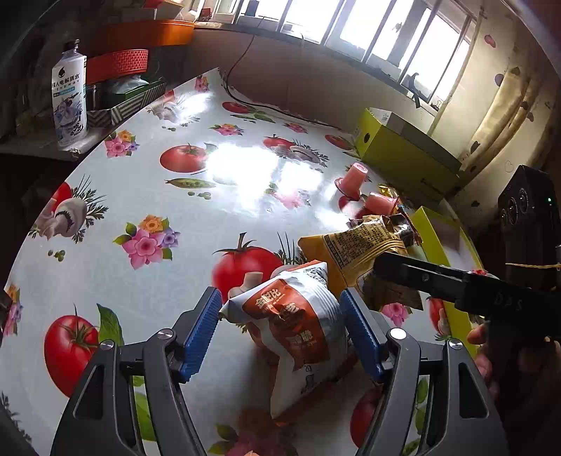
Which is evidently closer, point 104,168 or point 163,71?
point 104,168

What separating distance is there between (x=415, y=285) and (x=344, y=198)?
0.659ft

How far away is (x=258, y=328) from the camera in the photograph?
110mm

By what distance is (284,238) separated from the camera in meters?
0.21

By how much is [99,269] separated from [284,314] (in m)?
0.15

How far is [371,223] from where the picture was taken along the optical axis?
17.2 cm

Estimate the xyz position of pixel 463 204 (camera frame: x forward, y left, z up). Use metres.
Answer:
(0.705, -0.835, 0.141)

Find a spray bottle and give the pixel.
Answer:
(68,102)

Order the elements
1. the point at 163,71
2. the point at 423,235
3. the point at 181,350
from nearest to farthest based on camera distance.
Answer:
the point at 181,350 < the point at 423,235 < the point at 163,71

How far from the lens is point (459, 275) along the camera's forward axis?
0.09m

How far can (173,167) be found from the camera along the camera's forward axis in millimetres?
229

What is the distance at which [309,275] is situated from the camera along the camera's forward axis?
0.405ft

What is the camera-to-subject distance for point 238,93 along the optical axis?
469 mm

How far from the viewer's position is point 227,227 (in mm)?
198

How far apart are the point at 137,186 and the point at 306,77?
592 mm

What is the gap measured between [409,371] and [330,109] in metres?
0.72

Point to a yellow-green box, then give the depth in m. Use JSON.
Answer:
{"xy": [403, 158], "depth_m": 0.401}

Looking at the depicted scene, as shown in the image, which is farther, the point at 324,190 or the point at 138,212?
the point at 324,190

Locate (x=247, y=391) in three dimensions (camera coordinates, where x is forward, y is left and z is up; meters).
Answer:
(0.116, 0.021, -0.104)
